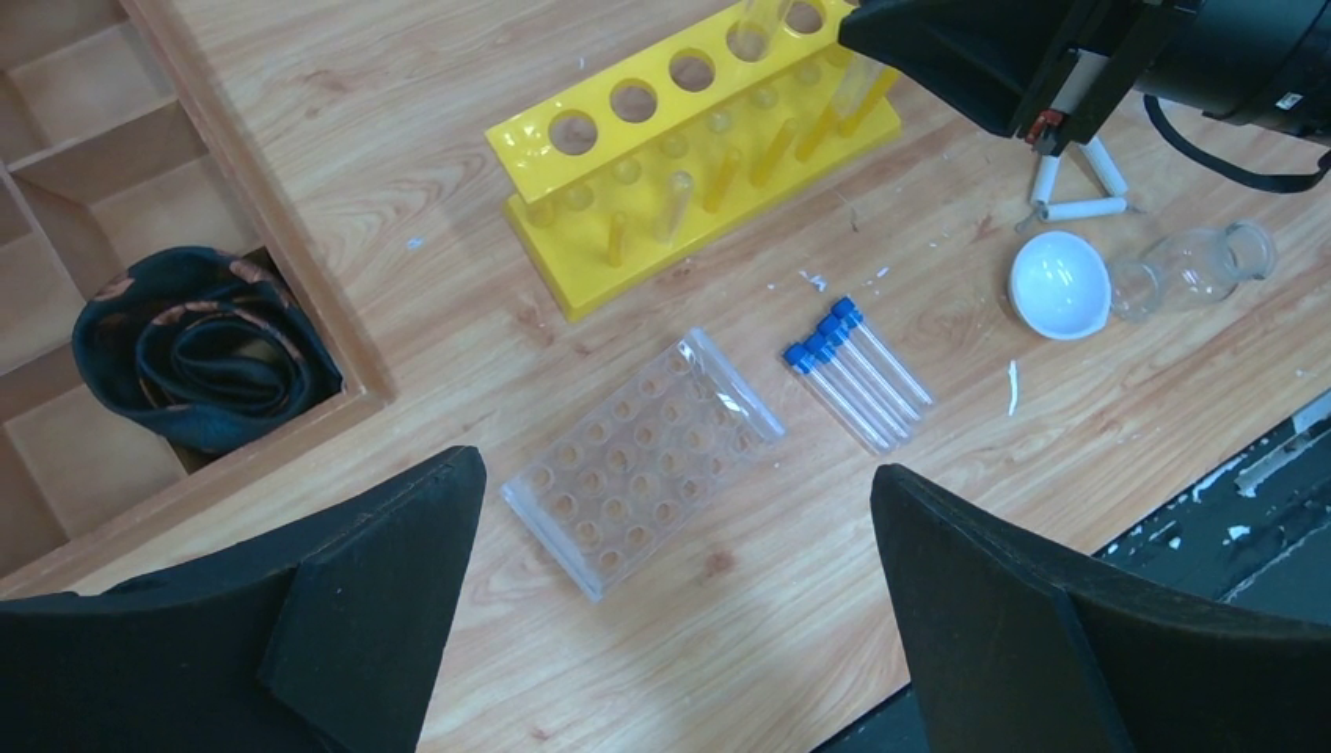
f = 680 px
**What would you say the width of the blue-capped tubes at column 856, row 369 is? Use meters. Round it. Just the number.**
0.05

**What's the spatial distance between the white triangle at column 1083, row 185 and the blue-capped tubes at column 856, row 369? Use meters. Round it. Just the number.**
0.20

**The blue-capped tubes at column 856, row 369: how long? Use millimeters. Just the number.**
86

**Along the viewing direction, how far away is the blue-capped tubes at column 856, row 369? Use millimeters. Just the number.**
398

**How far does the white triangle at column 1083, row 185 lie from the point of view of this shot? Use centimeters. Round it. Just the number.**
43

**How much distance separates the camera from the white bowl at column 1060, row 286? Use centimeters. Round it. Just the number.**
41

